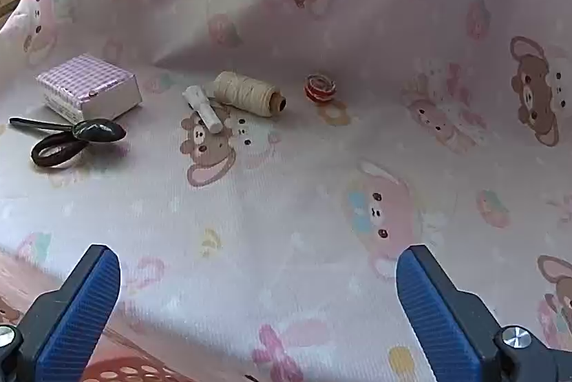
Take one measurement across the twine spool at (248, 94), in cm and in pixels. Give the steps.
Actual size ~ 5.6 cm
Endpoints: (212, 82), (284, 106)
Size in pixels = sqrt((284 - 212)**2 + (106 - 82)**2) = 76 px
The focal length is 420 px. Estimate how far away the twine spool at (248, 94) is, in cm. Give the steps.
Depth = focal length * actual size / size in pixels = 420 * 5.6 / 76 = 30.9 cm
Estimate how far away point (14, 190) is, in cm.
23.8
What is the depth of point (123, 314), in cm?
17.8
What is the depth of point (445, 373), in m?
0.075
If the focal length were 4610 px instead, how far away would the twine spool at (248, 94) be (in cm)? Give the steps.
Depth = focal length * actual size / size in pixels = 4610 * 5.6 / 76 = 339.7 cm
